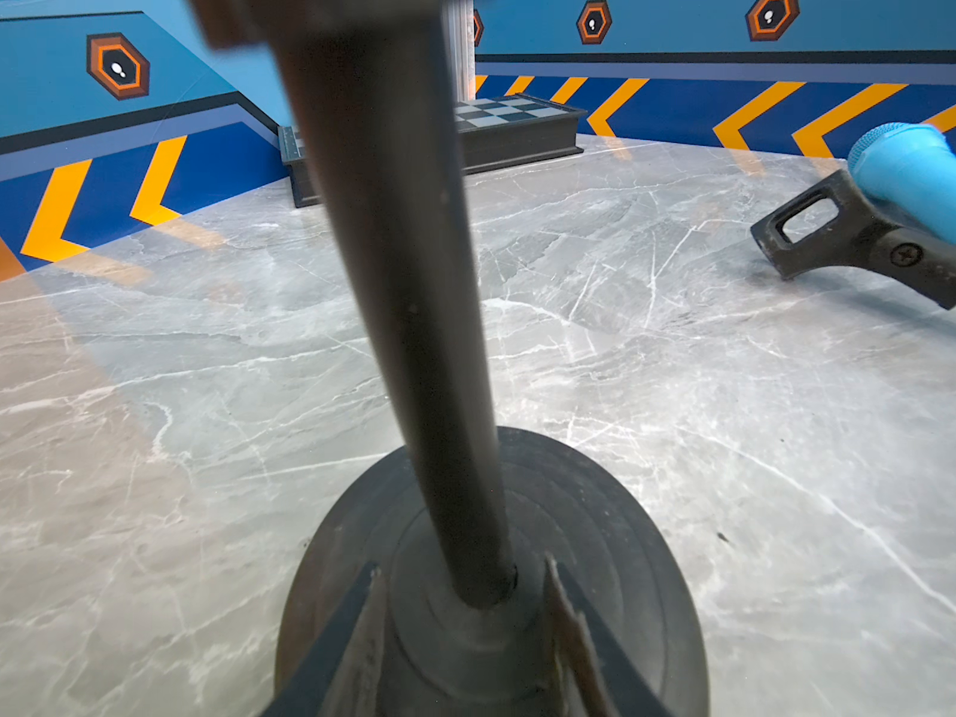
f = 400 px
- measured fingertip distance to the blue microphone seen at column 906, row 168 (centimetres): 39.7
- EE-frame delta to the round black ribbed base disc seen at column 463, row 664 (centimetres; use signs: + is right and up and forward): -0.1, -1.3, -1.0
